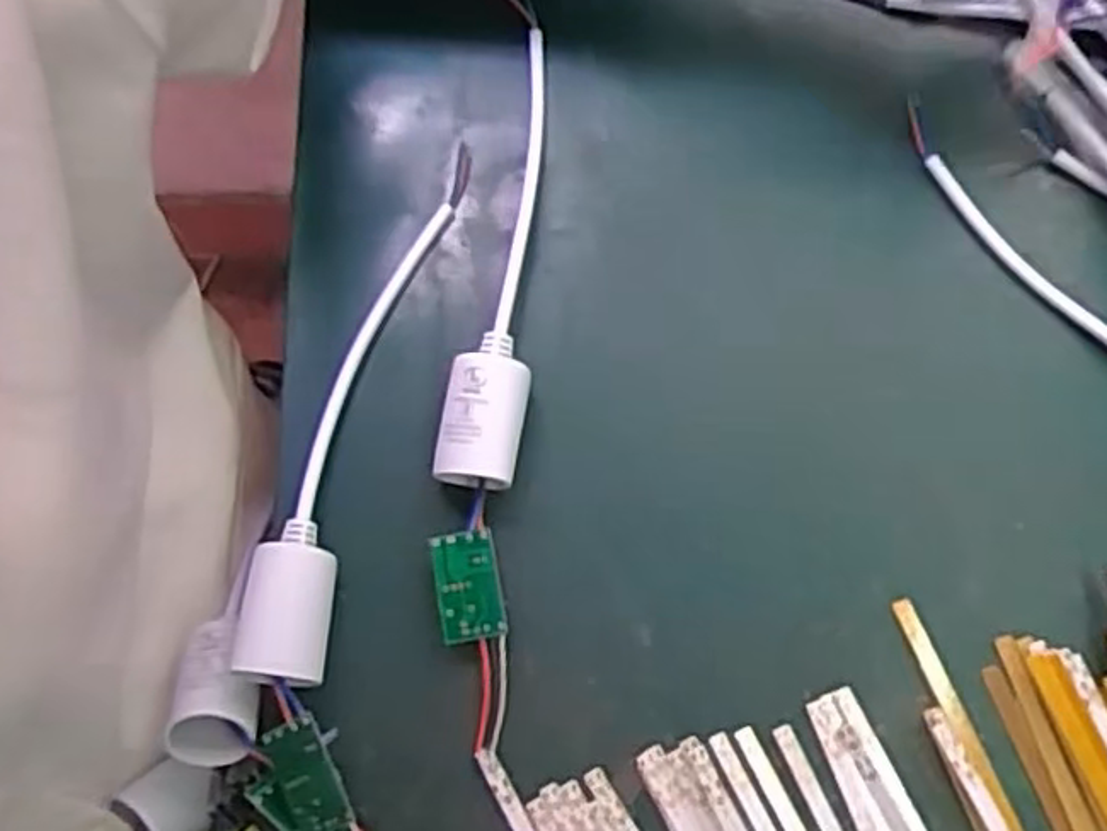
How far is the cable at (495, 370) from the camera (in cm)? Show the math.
Edges: (541, 31), (451, 484)
True size ≈ 16.9 cm
Size in the image = √((541 - 451)² + (484 - 31)²) = 462 px
Focal length ≈ 1050 px
Distance from the camera = focal length × true size / size in the image = 1050 × 16.9 / 462 = 38.4 cm
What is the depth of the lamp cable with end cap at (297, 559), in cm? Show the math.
Edges: (460, 142), (300, 687)
True size ≈ 20.0 cm
Size in the image = √((460 - 300)² + (687 - 142)²) = 568 px
Distance from the camera = focal length × true size / size in the image = 1050 × 20.0 / 568 = 37.0 cm
